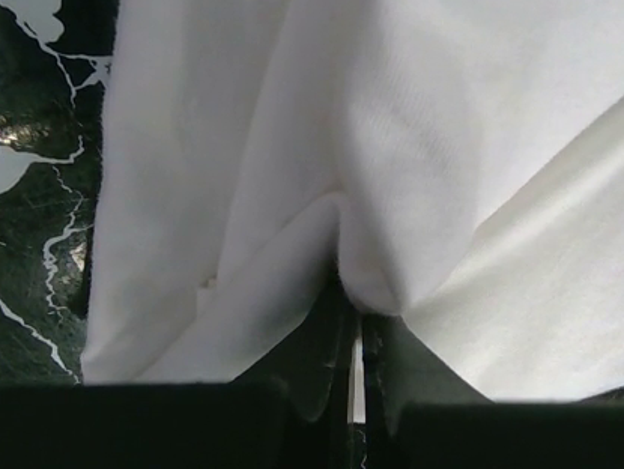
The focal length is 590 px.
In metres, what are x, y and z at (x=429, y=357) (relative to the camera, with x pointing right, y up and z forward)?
(0.019, -0.020, 0.093)

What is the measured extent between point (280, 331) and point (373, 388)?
0.147 feet

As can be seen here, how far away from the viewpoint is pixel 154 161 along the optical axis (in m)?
0.11

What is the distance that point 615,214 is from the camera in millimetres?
139

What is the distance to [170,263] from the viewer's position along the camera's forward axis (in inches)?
5.09

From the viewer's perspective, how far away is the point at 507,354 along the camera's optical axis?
0.16m

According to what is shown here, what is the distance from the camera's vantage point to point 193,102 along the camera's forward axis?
0.11 meters

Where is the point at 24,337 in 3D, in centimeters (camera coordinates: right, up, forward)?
(-6.5, -2.3, 14.0)

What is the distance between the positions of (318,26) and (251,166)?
3.0cm

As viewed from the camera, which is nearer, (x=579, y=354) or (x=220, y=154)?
(x=220, y=154)

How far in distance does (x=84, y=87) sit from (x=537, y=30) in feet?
0.27

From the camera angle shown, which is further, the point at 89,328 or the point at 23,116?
the point at 89,328

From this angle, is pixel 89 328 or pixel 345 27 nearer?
pixel 345 27

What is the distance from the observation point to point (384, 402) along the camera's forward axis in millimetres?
73

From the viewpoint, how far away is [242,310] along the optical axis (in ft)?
0.41

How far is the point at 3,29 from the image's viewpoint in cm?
9.2

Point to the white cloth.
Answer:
(484,77)
